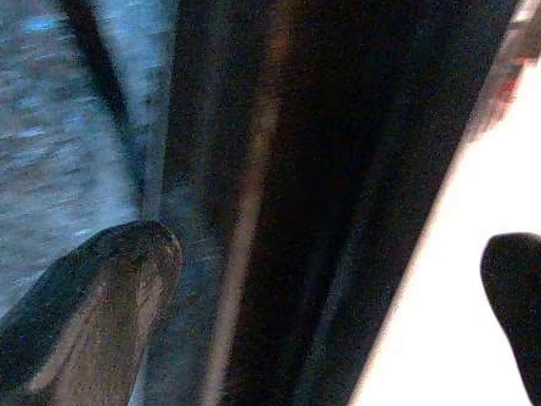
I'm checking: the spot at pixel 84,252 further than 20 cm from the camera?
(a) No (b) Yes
(a)
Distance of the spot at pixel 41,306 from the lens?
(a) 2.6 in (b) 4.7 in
(a)
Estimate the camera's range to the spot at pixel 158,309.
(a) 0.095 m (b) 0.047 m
(a)
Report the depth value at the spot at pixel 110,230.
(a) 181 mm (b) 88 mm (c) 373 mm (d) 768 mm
(b)
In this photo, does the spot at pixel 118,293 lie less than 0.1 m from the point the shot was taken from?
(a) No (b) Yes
(b)
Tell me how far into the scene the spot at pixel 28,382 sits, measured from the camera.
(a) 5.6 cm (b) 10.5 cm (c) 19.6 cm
(a)
